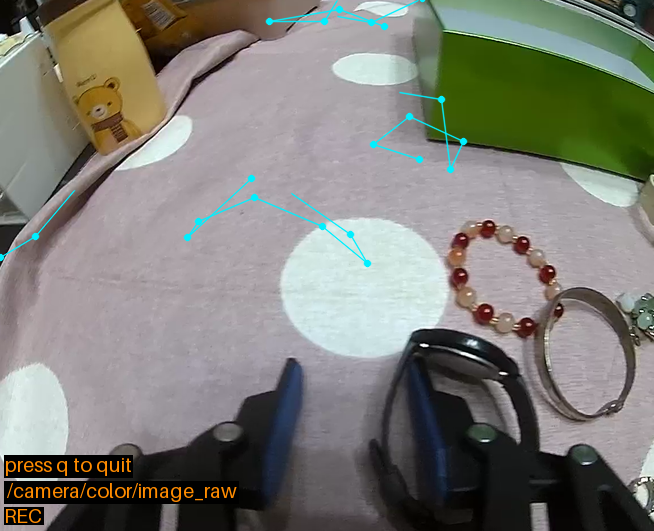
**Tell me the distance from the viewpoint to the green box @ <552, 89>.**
14.6 centimetres.

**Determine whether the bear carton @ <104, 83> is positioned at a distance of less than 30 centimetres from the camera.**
Yes.

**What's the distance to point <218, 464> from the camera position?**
6.7 centimetres.

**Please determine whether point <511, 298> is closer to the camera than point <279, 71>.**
Yes.

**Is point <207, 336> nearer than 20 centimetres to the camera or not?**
Yes.

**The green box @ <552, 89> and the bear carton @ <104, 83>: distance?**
28.2 centimetres.

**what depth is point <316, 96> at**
23.5 centimetres.

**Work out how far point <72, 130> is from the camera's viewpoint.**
22.0 centimetres.

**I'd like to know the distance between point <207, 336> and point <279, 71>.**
23.4 centimetres.

